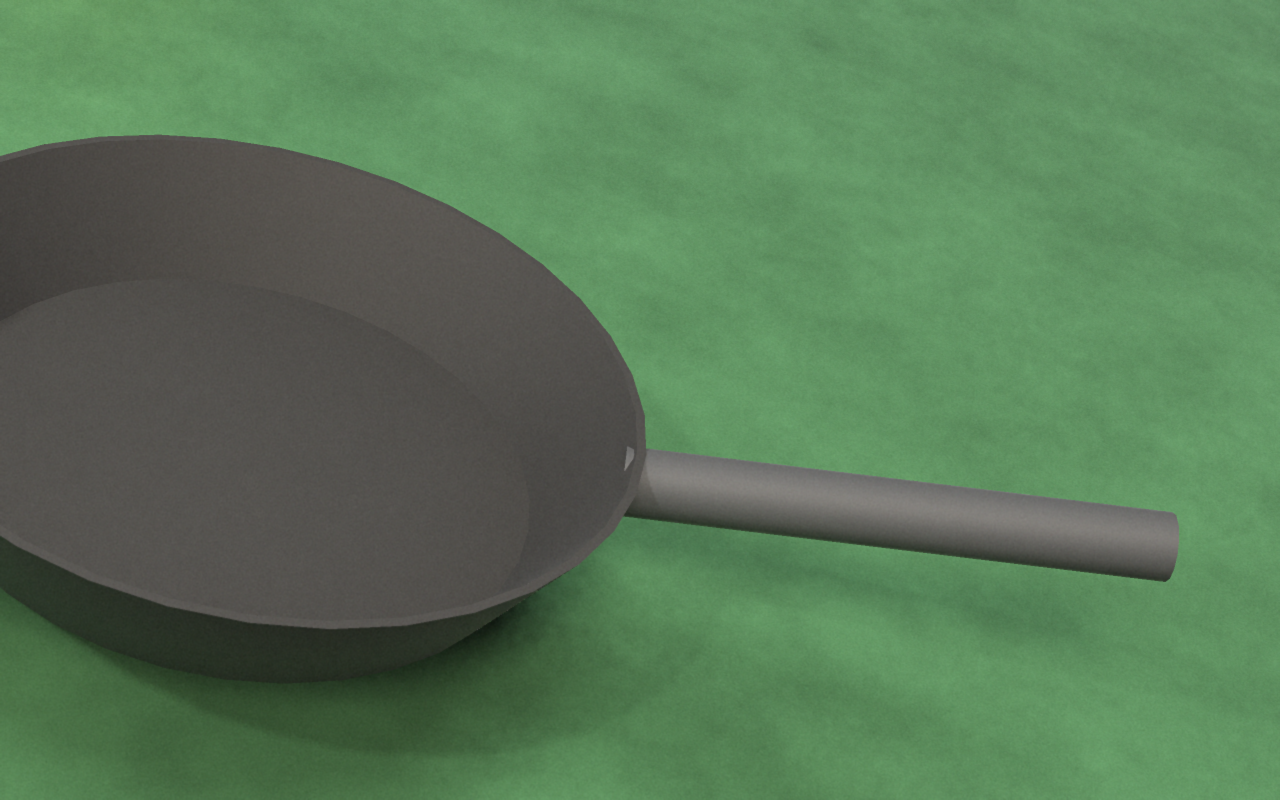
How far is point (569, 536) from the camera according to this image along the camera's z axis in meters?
0.622

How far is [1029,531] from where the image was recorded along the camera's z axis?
2.073 ft

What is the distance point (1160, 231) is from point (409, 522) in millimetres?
479

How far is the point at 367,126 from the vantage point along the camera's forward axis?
0.837 meters

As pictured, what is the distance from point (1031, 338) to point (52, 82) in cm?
40.8

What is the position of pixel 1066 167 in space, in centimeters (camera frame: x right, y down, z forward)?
(20.9, -11.4, 100.5)

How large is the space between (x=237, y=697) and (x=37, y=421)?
0.121m

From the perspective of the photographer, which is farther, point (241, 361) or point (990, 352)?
point (990, 352)

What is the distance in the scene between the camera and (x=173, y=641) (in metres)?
0.547

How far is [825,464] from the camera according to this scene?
74.1 cm

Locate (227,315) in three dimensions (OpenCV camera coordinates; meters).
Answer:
(-0.140, -0.029, 0.700)

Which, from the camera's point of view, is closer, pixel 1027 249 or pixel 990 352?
pixel 990 352

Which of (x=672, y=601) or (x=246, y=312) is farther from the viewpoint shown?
(x=246, y=312)

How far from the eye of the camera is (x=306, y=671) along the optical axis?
568 mm

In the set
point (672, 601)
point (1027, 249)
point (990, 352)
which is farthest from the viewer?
point (1027, 249)

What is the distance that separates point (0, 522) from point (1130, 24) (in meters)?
0.800

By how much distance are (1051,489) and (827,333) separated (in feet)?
0.357

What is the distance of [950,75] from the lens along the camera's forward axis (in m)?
1.053

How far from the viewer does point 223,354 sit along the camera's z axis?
682 millimetres

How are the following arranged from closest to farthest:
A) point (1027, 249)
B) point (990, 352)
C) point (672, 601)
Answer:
1. point (672, 601)
2. point (990, 352)
3. point (1027, 249)

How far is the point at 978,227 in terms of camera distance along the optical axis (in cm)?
92.6

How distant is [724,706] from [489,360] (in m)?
0.155

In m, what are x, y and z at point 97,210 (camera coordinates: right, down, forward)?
(-0.182, -0.063, 0.688)
